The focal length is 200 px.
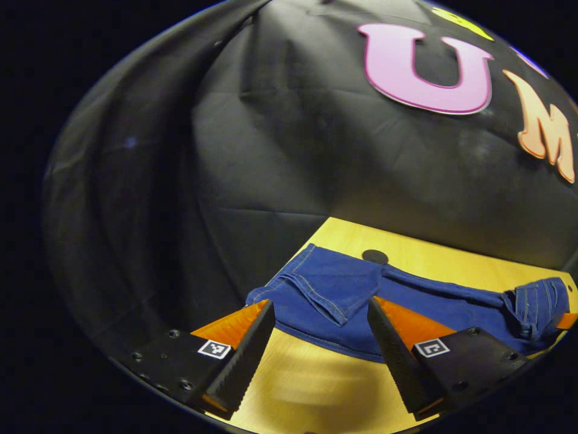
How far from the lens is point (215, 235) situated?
1.880ft

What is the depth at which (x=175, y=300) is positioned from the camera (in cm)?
50.4

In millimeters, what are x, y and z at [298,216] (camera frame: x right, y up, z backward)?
(24, 3, -495)

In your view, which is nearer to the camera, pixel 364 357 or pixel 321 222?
pixel 364 357

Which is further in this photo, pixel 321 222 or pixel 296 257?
pixel 321 222

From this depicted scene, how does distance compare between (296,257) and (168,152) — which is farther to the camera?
(168,152)

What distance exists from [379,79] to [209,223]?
2.005ft

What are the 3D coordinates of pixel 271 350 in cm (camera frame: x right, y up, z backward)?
(-2.9, -17.2, -17.1)

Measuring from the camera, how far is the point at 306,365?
0.496 ft

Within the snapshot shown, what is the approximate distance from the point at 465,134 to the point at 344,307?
0.426 metres

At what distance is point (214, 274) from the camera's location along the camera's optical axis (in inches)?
23.53

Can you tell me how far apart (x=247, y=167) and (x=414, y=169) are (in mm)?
392

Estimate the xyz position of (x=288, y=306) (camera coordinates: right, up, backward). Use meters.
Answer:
(-0.005, -0.128, -0.221)

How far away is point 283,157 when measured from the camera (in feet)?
1.450

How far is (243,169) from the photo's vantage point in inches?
18.78

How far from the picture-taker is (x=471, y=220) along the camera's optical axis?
295mm

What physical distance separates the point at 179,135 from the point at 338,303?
59.1 cm

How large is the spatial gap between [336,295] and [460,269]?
306 mm

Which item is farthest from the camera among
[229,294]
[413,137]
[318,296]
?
[229,294]

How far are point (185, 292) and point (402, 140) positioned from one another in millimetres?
770

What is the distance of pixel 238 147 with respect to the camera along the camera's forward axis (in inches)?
17.97

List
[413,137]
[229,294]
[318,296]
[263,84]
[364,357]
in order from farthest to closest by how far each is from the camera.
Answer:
1. [229,294]
2. [263,84]
3. [413,137]
4. [318,296]
5. [364,357]

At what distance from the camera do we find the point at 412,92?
0.810ft
